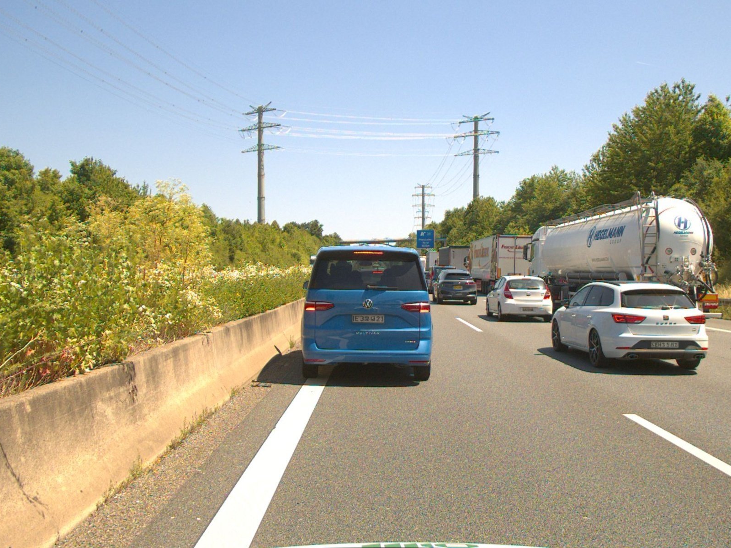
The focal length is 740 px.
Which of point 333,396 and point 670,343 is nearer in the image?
point 333,396

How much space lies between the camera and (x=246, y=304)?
37.3 ft

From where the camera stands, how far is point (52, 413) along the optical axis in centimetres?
447

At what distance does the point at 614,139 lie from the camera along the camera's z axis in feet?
205

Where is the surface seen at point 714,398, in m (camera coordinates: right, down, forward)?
(4.39, 1.50, 9.20)

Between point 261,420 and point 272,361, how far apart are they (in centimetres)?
449

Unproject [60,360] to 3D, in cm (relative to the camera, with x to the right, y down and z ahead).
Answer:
(-200, 54, 487)

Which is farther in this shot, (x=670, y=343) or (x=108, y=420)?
(x=670, y=343)

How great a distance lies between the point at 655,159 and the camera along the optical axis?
56770mm

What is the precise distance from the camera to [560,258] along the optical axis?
30.1 m

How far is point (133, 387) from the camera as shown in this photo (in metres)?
5.92

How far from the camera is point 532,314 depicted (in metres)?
24.5

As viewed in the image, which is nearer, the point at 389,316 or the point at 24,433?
the point at 24,433

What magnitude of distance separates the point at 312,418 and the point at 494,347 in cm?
847

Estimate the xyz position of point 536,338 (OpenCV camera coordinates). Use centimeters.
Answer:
(415, 150, 1788)

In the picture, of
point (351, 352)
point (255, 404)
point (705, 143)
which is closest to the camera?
point (255, 404)

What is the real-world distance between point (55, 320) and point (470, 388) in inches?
249

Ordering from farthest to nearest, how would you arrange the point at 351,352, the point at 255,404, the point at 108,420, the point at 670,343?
the point at 670,343, the point at 351,352, the point at 255,404, the point at 108,420

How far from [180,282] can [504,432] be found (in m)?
4.85

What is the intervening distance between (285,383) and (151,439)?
428 centimetres

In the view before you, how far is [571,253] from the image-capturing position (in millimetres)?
28237

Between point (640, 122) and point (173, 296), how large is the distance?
5921 cm

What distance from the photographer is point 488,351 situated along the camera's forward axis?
48.6ft
